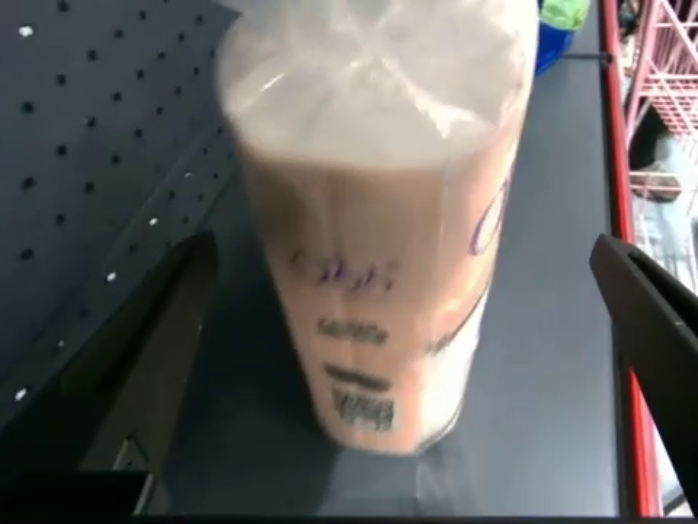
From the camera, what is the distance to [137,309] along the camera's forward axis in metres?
0.097

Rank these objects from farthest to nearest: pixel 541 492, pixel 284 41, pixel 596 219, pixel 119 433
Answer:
pixel 596 219 > pixel 541 492 > pixel 284 41 > pixel 119 433

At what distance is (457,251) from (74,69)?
24.8cm

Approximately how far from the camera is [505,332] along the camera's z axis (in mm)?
261

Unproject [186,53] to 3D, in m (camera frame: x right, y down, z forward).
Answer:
(-0.116, -0.149, 0.348)

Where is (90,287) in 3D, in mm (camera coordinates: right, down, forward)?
(-152, 15, 287)

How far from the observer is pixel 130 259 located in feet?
1.019

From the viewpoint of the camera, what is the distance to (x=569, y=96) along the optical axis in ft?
1.311

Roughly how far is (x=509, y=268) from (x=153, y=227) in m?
0.235

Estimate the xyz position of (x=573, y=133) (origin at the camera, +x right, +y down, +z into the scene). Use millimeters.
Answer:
(175, -100, 364)

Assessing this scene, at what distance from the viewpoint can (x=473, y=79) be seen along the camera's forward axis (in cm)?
10.4

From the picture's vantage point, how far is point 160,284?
0.104m

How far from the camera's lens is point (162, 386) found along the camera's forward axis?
0.095m

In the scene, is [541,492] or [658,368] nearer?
[658,368]

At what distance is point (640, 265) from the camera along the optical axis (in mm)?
106

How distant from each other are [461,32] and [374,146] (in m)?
0.044

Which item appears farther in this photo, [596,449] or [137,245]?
[137,245]

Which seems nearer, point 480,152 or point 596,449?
point 480,152

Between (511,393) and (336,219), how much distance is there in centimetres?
17.7

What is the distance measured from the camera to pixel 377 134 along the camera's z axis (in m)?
0.095

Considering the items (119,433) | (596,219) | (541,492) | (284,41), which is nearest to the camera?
(119,433)

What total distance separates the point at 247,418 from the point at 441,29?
217 millimetres
